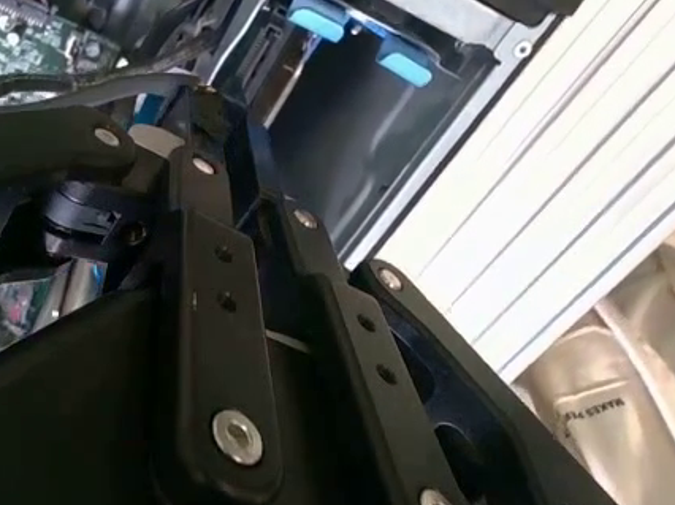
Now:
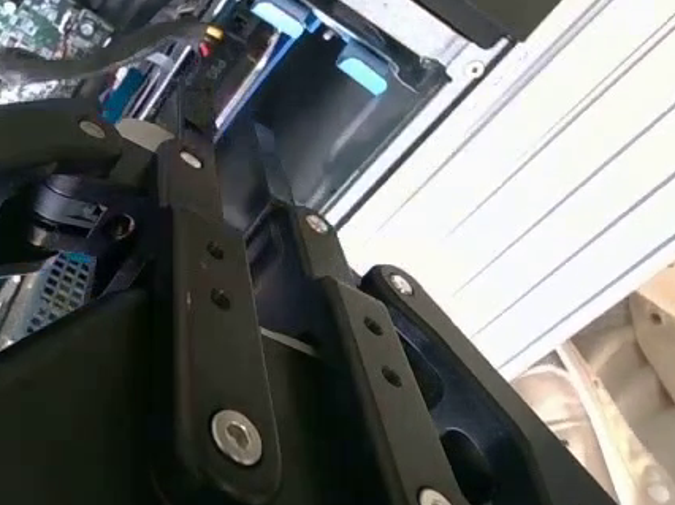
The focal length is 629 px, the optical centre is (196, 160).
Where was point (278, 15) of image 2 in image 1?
[316, 20]
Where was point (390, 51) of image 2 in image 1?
[430, 40]
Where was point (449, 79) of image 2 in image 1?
[497, 63]
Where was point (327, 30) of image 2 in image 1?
[355, 26]
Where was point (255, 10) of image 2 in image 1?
[292, 18]
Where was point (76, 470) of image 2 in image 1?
on the gripper
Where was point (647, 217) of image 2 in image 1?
[673, 164]
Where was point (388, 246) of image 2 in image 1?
[419, 226]
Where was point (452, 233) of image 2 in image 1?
[481, 205]
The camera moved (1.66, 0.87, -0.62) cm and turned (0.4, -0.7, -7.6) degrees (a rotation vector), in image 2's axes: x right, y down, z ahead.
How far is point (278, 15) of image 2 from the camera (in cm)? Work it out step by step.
In image 1: (316, 20)
Lens distortion: small
Corrected for the turn = (316, 20) rotated by (-0.4, 0.7, 7.6) degrees = (341, 42)
Shift in x = 341 - 278 = 63 px
Pixels from centre = 341 - 196 = 145 px
Depth = (focal length * move right - pixels from centre * move ahead) / shift = (629 * 1.66 - 145 * (-0.62)) / 63 = (1044.14 - (-89.9)) / 63 = 1134.04 / 63 = 18.0 cm
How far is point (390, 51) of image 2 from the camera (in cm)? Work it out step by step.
In image 1: (430, 40)
Lens distortion: small
Corrected for the turn = (430, 40) rotated by (-0.4, 0.7, 7.6) degrees = (452, 77)
Shift in x = 452 - 390 = 62 px
Pixels from centre = 452 - 196 = 256 px
Depth = (focal length * move right - pixels from centre * move ahead) / shift = (629 * 1.66 - 256 * (-0.62)) / 62 = (1044.14 - (-158.72)) / 62 = 1202.86 / 62 = 19.4 cm
